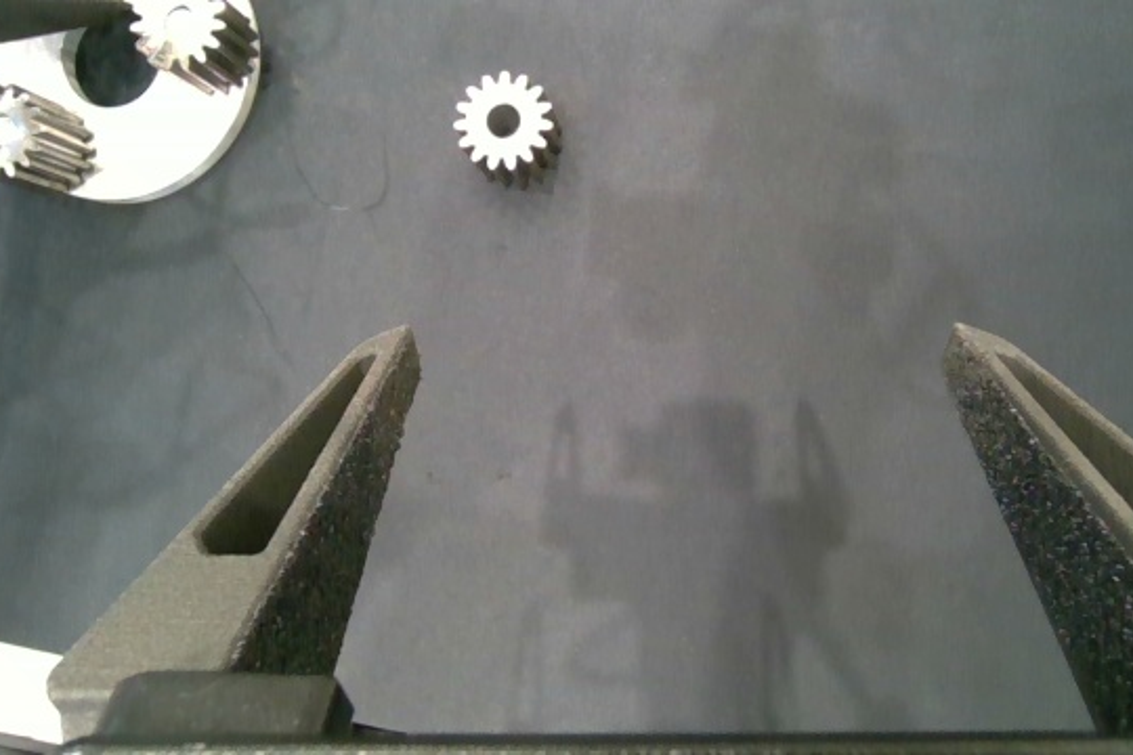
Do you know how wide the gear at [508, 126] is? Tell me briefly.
Something like 1.7 inches.
